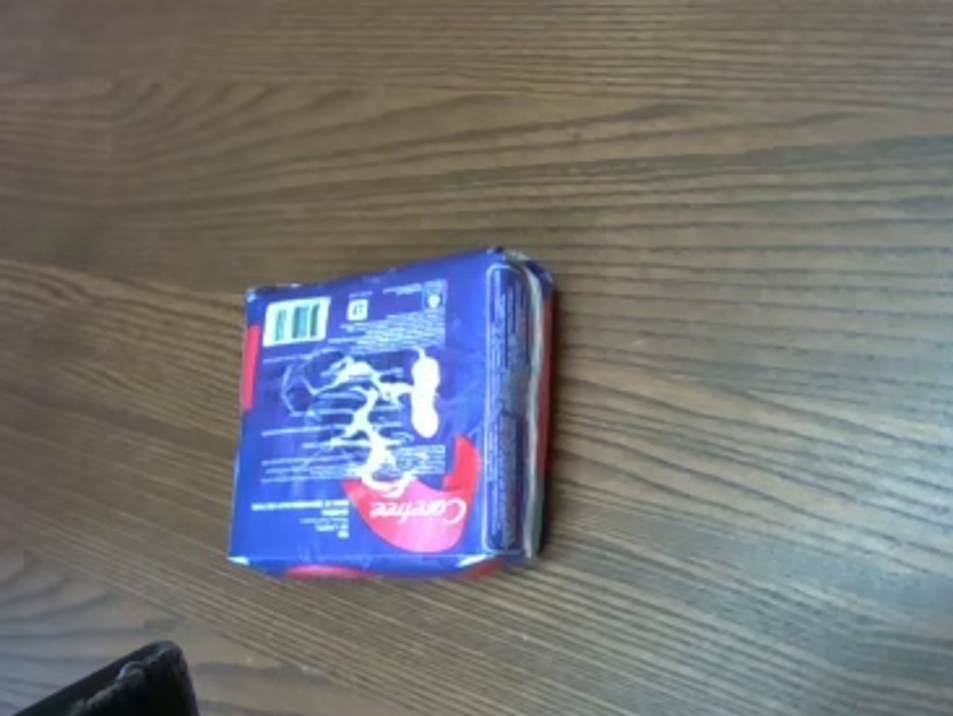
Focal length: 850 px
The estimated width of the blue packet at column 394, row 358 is 5 inches.
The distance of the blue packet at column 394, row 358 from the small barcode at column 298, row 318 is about 2 inches.
